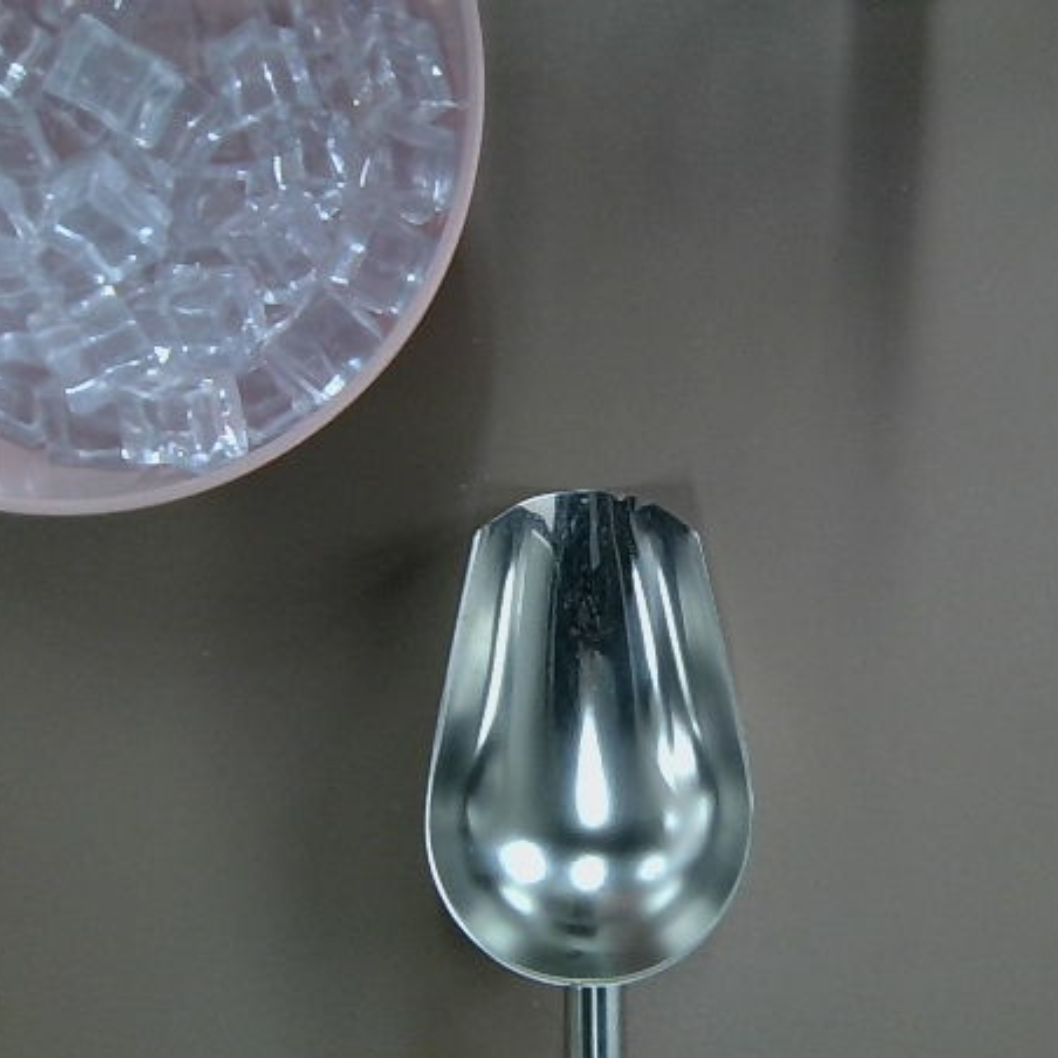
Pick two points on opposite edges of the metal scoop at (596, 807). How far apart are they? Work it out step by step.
Real size ≈ 9.7 cm
Endpoints: (428, 785), (749, 828)
Apparent size = √((749 − 428)² + (828 − 785)²) = 324 px
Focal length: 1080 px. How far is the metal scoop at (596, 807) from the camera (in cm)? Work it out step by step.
Depth = focal length × real size ÷ apparent size = 1080 × 9.7 ÷ 324 = 32.3 cm
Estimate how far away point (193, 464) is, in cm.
26.9
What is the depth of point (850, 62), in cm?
34.7
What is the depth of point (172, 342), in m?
0.280
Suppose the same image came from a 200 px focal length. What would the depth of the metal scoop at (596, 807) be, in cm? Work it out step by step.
Depth = focal length × real size ÷ apparent size = 200 × 9.7 ÷ 324 = 6.0 cm
